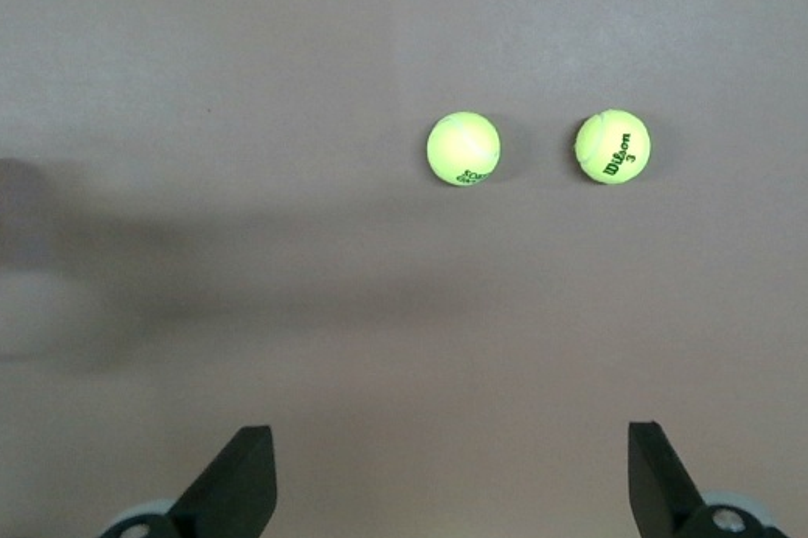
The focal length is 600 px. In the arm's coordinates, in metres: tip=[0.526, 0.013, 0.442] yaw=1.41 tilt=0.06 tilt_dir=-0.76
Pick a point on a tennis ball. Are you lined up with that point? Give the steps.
Tennis ball: pixel (462, 146)
Spot straight below the gripper: (491, 202)
Gap right in the picture ≈ -0.024 m
Gap up in the picture ≈ 0.058 m
Picture right, in the arm's axes = (cos(yaw), sin(yaw)) = (cos(1.41), sin(1.41)) = (0.160, 0.987)
Picture up, in the arm's axes = (-sin(yaw), cos(yaw)) = (-0.987, 0.160)
Move = gap right · picture right + gap up · picture up = -0.024 · (0.160, 0.987) + 0.058 · (-0.987, 0.160) = (-0.061, -0.014) m
Goal = tip + move = (0.526, 0.013) + (-0.061, -0.014) = (0.465, -0.001) m
Distance to move = √((-0.061)² + (-0.014)²) = 0.063 m
Lined up (within 0.02 m)? 0.063 ≥ 0.02, so no
